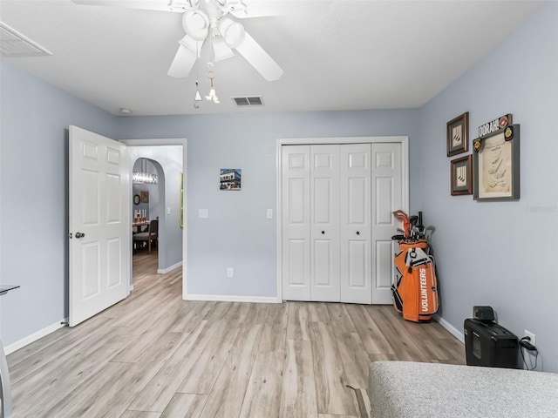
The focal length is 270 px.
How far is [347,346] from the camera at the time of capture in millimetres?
2354

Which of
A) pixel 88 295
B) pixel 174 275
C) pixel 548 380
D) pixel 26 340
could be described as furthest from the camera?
pixel 174 275

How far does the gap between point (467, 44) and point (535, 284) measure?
1735 millimetres

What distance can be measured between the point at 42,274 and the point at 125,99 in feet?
6.53

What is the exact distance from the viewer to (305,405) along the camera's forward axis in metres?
1.65

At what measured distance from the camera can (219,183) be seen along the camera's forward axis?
347 centimetres

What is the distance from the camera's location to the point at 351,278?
3371 mm

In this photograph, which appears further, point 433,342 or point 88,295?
point 88,295

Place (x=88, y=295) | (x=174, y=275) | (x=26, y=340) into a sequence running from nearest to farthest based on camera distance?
(x=26, y=340), (x=88, y=295), (x=174, y=275)

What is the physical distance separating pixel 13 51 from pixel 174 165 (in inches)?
131

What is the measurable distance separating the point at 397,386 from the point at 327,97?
8.81ft

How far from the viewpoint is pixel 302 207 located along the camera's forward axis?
11.2ft

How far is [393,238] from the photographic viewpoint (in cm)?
305

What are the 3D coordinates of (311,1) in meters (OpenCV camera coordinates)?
(0.17, -1.06, 1.36)

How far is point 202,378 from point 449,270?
2444 millimetres

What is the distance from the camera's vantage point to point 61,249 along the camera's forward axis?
2.74 m

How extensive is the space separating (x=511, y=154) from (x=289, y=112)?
2.32 m

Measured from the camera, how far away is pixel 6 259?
2.21 metres

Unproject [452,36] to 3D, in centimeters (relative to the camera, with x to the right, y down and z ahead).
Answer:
(122, -122, 188)

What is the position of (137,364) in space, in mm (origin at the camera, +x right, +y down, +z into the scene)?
(-1112, 1221, 2086)

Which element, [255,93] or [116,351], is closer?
[116,351]

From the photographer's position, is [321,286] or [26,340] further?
[321,286]

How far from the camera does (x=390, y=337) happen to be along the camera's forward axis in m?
2.51
